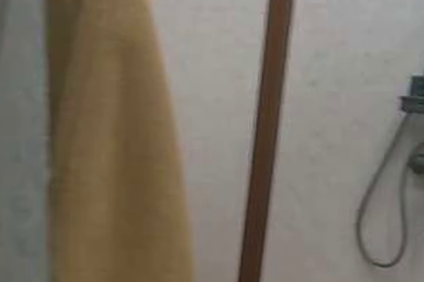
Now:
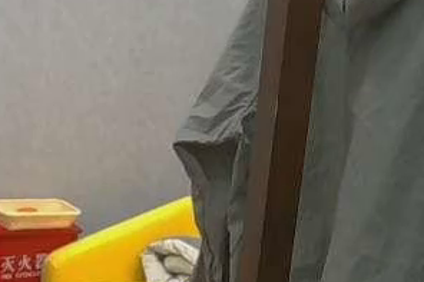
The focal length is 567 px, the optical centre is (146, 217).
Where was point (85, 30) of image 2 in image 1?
out of view
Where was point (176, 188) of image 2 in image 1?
hidden
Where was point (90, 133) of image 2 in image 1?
out of view
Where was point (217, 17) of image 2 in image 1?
hidden
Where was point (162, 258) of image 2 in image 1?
hidden
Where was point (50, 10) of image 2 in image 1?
out of view
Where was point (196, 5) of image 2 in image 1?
out of view
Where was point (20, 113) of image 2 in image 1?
out of view
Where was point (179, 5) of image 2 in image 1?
out of view
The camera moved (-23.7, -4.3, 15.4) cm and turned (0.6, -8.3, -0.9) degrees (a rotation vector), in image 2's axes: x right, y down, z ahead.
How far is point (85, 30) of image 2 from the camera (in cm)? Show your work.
Same point in image 1: out of view, so can't triangulate
Depth ~ 206.4 cm
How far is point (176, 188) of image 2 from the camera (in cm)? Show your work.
Same point in image 1: hidden, so can't triangulate
Depth ~ 242.1 cm
